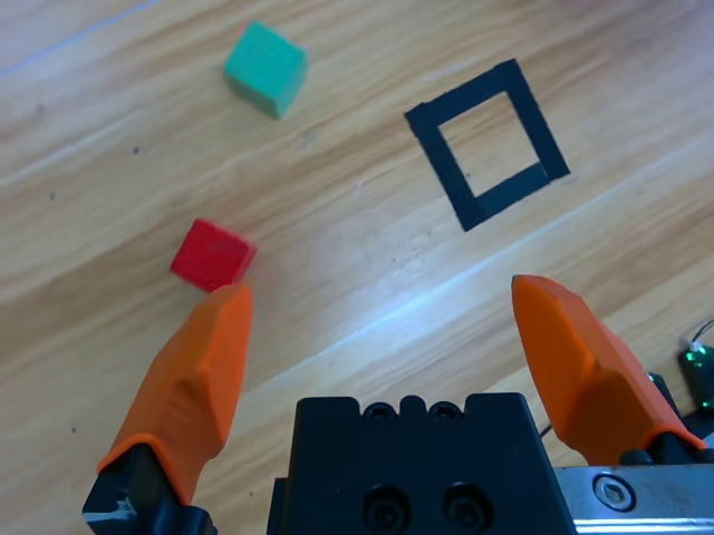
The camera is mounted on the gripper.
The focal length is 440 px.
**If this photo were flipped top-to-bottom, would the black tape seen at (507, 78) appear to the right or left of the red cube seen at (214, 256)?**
right

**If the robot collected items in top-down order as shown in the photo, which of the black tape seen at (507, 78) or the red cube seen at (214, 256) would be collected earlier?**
the black tape

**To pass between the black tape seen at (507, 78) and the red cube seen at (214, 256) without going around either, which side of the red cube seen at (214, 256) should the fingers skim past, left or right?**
right

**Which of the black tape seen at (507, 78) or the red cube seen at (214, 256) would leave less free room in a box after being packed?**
the black tape

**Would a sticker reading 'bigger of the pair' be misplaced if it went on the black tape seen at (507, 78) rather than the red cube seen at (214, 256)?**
no

